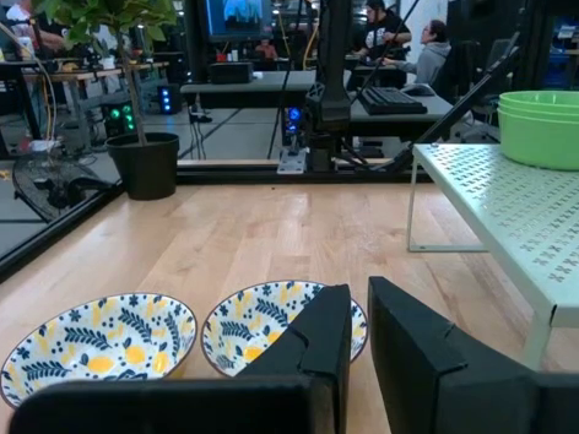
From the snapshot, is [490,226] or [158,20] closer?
[490,226]

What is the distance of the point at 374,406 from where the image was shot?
29.5 centimetres

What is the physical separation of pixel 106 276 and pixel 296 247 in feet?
0.77

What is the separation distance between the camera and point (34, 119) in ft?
12.28

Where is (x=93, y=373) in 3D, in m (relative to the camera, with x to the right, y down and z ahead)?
(-0.150, 0.121, 0.314)

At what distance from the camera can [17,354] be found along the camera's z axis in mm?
281

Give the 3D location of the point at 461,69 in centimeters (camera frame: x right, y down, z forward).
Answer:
(130.5, -112.0, 291.6)

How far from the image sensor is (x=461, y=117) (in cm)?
77.0

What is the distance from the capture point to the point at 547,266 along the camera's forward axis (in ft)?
0.69

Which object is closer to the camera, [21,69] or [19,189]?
[19,189]

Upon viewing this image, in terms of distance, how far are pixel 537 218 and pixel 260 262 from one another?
317mm

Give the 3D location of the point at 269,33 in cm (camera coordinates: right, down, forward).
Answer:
(-6.4, -59.9, 130.5)

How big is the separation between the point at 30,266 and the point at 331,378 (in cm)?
55.8

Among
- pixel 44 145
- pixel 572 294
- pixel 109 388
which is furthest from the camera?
pixel 44 145

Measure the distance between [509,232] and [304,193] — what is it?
19.38 inches

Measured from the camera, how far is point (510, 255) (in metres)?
0.22

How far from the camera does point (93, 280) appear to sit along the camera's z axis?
47.6 centimetres

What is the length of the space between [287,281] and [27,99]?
4.22 m

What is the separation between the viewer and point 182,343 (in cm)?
30.6

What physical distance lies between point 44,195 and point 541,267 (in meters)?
2.86

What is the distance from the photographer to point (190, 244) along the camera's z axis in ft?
1.81

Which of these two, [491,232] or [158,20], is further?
[158,20]

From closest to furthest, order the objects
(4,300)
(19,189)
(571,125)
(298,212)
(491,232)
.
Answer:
(491,232) < (571,125) < (4,300) < (298,212) < (19,189)
